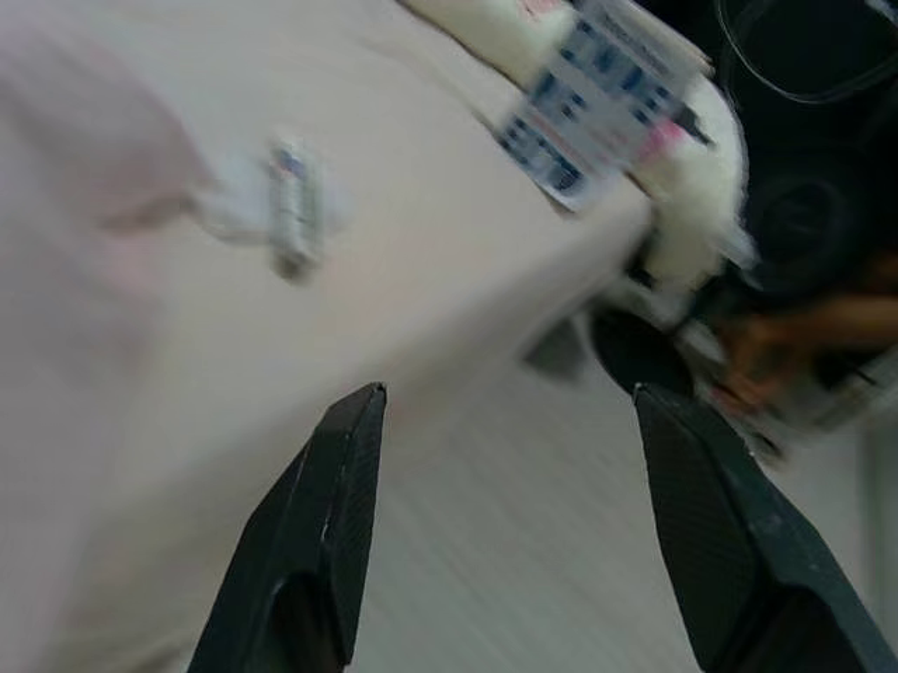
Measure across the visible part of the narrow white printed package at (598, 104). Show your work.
Real size ≈ 12.8 cm
Edges: (547, 67), (647, 139)
Size in pixels = sqrt((647 - 547)^2 + (139 - 67)^2) = 123 px
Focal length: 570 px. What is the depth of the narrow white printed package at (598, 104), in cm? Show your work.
Distance = focal length * real size / size in pixels = 570 * 12.8 / 123 = 59.3 cm
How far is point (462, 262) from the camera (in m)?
0.495
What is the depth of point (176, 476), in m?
0.279
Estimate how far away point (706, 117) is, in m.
0.856
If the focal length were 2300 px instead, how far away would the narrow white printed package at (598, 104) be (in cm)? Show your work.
Distance = focal length * real size / size in pixels = 2300 * 12.8 / 123 = 239.3 cm
